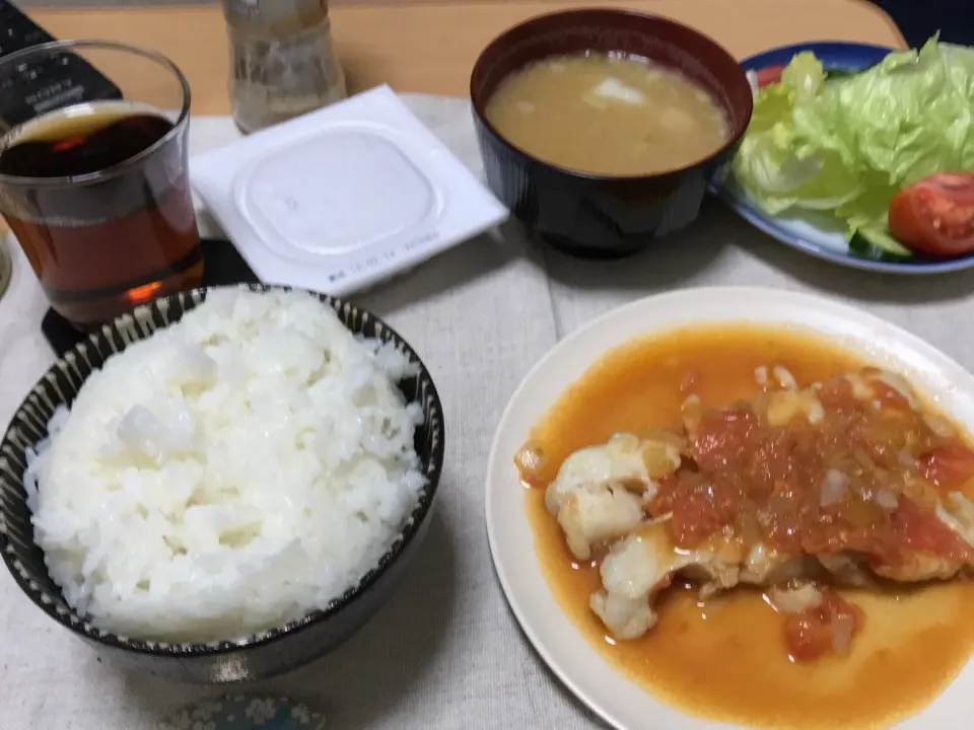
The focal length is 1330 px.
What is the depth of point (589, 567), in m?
0.418
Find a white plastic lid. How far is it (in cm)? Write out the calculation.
Position in the image: (342, 196)
Endpoints: (202, 199), (488, 193)
Apparent span = sqrt((488 - 202)^2 + (199 - 193)^2) = 286 px
Real span: about 10.7 cm
Depth = focal length * real span / apparent span = 1330 * 10.7 / 286 = 49.8 cm
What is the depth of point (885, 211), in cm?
50.1
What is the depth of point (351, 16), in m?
0.606
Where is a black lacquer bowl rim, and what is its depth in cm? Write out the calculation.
Position in the image: (583, 19)
Endpoints: (472, 70), (750, 119)
Apparent span = sqrt((750 - 472)^2 + (119 - 70)^2) = 282 px
Real span: about 10.5 cm
Depth = focal length * real span / apparent span = 1330 * 10.5 / 282 = 49.5 cm
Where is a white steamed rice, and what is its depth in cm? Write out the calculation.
Position in the image: (228, 471)
Endpoints: (49, 569), (411, 371)
Apparent span = sqrt((411 - 49)^2 + (569 - 371)^2) = 413 px
Real span: about 11.8 cm
Depth = focal length * real span / apparent span = 1330 * 11.8 / 413 = 38.0 cm
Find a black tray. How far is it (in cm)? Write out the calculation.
Position in the image: (213, 275)
Endpoints: (45, 338), (241, 257)
Apparent span = sqrt((241 - 45)^2 + (338 - 257)^2) = 212 px
Real span: about 7.8 cm
Depth = focal length * real span / apparent span = 1330 * 7.8 / 212 = 48.9 cm
